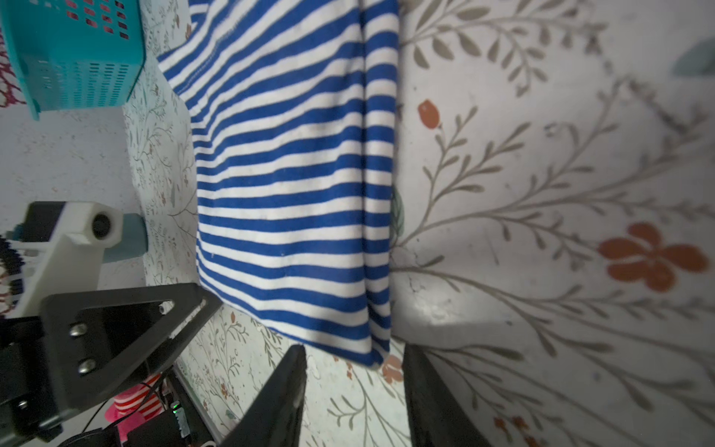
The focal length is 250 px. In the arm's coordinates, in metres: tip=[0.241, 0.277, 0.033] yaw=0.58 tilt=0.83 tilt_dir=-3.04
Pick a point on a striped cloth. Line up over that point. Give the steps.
Striped cloth: at (281, 73)
Where the gripper would land: (356, 357)
Error right in the image ~ -0.035 m
Error up in the image ~ 0.103 m
Image right, in the arm's axes = (cos(yaw), sin(yaw)) = (cos(0.58), sin(0.58)) = (0.836, 0.548)
Image up, in the arm's axes = (-sin(yaw), cos(yaw)) = (-0.548, 0.836)
Move = error right * image right + error up * image up = -0.035 * (0.836, 0.548) + 0.103 * (-0.548, 0.836) = (-0.086, 0.067) m
Goal = tip + move = (0.241, 0.277) + (-0.086, 0.067) = (0.155, 0.344) m
Length of the move = sqrt((-0.086)**2 + 0.067**2) = 0.109 m
Lined up before moving (within 0.02 m)? 0.109 >= 0.02, so no
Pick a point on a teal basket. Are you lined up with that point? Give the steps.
Teal basket: at (73, 42)
Where the gripper would land: (356, 357)
Error right in the image ~ -0.346 m
Error up in the image ~ 0.199 m
Image right, in the arm's axes = (cos(yaw), sin(yaw)) = (cos(0.58), sin(0.58)) = (0.836, 0.548)
Image up, in the arm's axes = (-sin(yaw), cos(yaw)) = (-0.548, 0.836)
Move = error right * image right + error up * image up = -0.346 * (0.836, 0.548) + 0.199 * (-0.548, 0.836) = (-0.398, -0.023) m
Goal = tip + move = (0.241, 0.277) + (-0.398, -0.023) = (-0.157, 0.254) m
Length of the move = sqrt((-0.398)**2 + (-0.023)**2) = 0.399 m
Lined up (within 0.02 m)? 0.399 >= 0.02, so no
